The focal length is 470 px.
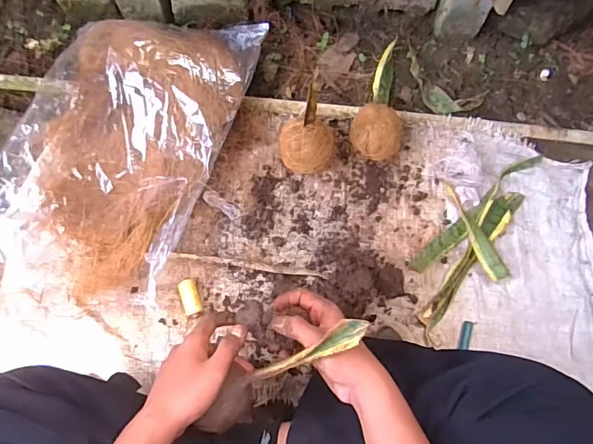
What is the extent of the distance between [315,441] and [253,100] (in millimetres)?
514

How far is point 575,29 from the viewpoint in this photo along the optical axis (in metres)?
0.798

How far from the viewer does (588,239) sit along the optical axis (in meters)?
0.731

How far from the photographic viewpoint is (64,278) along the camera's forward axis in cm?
66.8

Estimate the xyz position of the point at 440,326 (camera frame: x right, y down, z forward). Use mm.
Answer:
(214, 156, 693)

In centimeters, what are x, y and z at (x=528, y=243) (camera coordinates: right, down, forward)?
(36.5, 3.4, 73.2)

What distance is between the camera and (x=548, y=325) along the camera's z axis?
2.303 ft

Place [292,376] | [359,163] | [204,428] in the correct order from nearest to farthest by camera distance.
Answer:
[204,428], [292,376], [359,163]

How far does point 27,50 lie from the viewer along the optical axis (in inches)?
32.31

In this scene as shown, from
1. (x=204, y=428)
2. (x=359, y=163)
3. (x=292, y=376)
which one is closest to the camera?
(x=204, y=428)

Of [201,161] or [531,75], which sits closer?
[201,161]

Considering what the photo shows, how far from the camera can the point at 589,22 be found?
2.599ft

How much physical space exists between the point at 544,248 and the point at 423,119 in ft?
0.918

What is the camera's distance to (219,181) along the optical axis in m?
0.742

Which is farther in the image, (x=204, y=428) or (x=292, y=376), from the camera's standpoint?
(x=292, y=376)

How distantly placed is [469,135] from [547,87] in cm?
16.8

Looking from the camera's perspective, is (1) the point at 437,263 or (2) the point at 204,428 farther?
(1) the point at 437,263

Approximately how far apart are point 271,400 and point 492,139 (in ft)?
1.774

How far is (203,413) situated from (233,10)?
63.2 centimetres

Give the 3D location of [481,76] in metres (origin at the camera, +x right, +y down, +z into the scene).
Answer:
(0.319, -0.250, 0.803)

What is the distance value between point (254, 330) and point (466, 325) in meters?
0.353

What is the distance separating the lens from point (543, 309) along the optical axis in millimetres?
708

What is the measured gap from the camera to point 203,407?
45.1 cm
